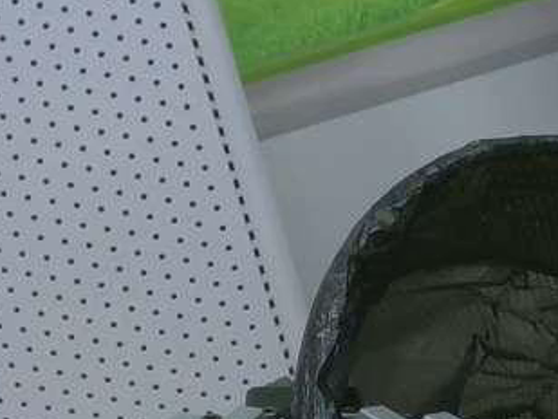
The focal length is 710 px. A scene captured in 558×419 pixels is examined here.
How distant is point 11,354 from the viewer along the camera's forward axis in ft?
1.756

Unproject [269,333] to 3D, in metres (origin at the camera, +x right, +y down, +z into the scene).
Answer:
(-0.007, 0.096, 0.547)

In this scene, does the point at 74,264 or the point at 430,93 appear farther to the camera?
the point at 430,93

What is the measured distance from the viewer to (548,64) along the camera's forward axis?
1.055 meters

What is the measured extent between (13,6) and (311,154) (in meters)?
0.583

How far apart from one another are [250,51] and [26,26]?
541 millimetres

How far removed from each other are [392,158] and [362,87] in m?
0.113

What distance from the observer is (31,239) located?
1.753 ft

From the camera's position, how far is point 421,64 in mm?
1052

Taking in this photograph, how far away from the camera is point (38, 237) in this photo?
0.535m

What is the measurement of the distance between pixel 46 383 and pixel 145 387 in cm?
7.6

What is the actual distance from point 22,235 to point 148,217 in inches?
3.80

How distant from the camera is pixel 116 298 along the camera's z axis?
53.8cm

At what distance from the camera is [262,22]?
1.045 meters

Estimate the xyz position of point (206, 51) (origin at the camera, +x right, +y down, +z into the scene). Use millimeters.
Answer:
(-56, -120, 549)

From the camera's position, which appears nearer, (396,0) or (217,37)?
(217,37)

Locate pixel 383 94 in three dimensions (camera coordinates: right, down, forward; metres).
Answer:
(0.153, -0.167, 1.053)

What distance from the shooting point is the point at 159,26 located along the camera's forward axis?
53.7 cm

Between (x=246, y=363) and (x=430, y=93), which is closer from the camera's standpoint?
(x=246, y=363)

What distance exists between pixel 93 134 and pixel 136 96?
0.142ft

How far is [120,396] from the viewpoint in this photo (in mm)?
540
